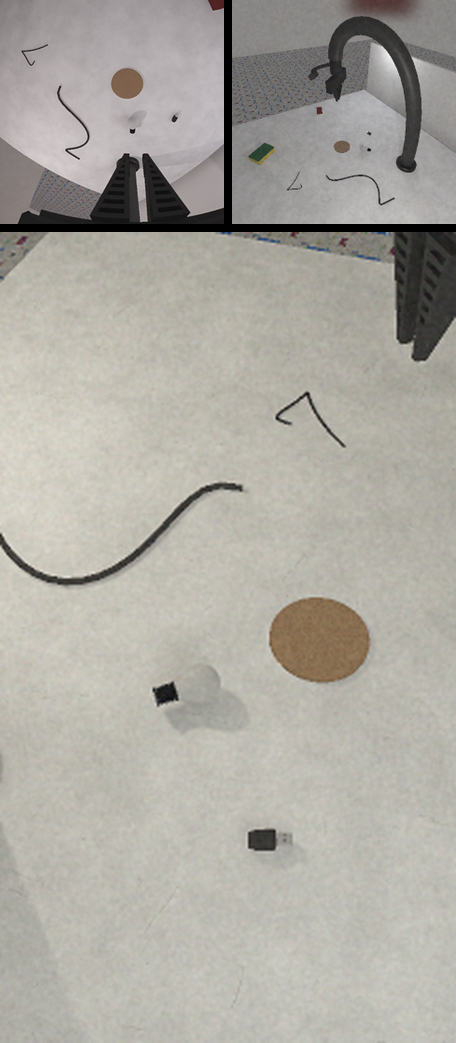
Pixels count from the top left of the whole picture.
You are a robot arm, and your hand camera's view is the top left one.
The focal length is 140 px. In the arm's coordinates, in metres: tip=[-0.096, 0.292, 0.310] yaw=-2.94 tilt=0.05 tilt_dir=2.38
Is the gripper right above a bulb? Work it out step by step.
Bulb: at (132, 123)
Going straight down, the gripper lands at: (128, 76)
Gap right in the image ≈ 0.016 m
Gap up in the image ≈ -0.129 m
Image right, in the arm's axes = (cos(yaw), sin(yaw)) = (cos(-2.94), sin(-2.94)) = (-0.980, -0.200)
Image up, in the arm's axes = (-sin(yaw), cos(yaw)) = (0.200, -0.980)
Move = gap right × image right + gap up × image up = 0.016 × (-0.980, -0.200) + (-0.129) × (0.200, -0.980) = (-0.041, 0.123) m
New position = tip + move = (-0.096, 0.292) + (-0.041, 0.123) = (-0.137, 0.415) m
Length of the move = √((-0.041)² + 0.123²) = 0.130 m
Lined up (within 0.02 m)? 0.130 ≥ 0.02, so no
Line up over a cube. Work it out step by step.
Cube: at (217, 4)
Going straight down, the gripper lands at: (128, 76)
Gap right in the image ≈ 0.214 m
Gap up in the image ≈ 0.224 m
Image right, in the arm's axes = (cos(yaw), sin(yaw)) = (cos(-2.94), sin(-2.94)) = (-0.980, -0.200)
Image up, in the arm's axes = (-sin(yaw), cos(yaw)) = (0.200, -0.980)
Move = gap right × image right + gap up × image up = 0.214 × (-0.980, -0.200) + 0.224 × (0.200, -0.980) = (-0.165, -0.262) m
New position = tip + move = (-0.096, 0.292) + (-0.165, -0.262) = (-0.261, 0.030) m
Length of the move = √((-0.165)² + (-0.262)²) = 0.310 m
Lined up before moving (within 0.02 m)? 0.310 ≥ 0.02, so no
